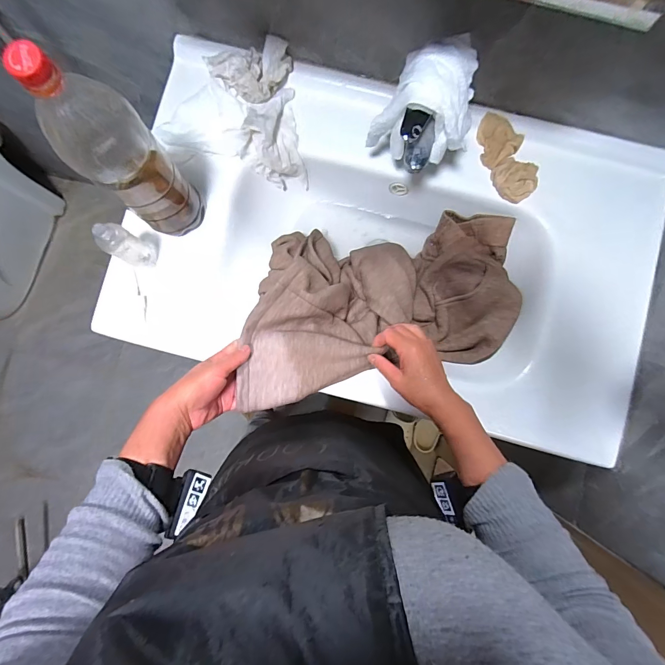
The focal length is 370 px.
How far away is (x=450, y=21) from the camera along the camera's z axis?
0.443m

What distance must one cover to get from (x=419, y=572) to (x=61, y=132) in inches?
17.19

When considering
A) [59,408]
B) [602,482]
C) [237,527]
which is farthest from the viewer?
[59,408]

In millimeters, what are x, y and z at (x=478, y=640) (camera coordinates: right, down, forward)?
(66, 138, 164)

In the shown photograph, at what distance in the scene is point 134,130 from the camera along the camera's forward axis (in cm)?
37.2

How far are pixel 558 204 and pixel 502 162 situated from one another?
105 millimetres

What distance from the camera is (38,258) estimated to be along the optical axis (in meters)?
1.347

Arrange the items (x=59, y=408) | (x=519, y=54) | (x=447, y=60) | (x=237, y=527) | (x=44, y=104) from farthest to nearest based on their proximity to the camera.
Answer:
(x=59, y=408) > (x=519, y=54) > (x=447, y=60) > (x=44, y=104) > (x=237, y=527)

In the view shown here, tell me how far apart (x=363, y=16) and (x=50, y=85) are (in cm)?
38.5

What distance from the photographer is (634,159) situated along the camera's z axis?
53.5cm

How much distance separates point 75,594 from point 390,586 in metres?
0.261

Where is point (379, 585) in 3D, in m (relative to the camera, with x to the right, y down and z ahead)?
(0.023, 0.123, 0.178)

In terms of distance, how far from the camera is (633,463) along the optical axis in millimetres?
499

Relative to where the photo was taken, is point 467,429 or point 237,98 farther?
point 237,98

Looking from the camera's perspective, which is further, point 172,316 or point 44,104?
point 172,316

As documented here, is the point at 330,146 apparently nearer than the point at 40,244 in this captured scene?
Yes

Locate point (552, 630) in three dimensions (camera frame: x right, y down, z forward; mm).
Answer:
(105, 143, 175)

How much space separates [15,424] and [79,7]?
4.411 ft

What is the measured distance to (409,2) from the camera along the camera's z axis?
438 millimetres

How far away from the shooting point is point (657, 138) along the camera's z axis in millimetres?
529

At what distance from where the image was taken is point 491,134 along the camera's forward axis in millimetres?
545

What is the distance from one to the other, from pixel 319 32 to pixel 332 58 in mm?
35

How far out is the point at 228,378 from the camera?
49.2cm
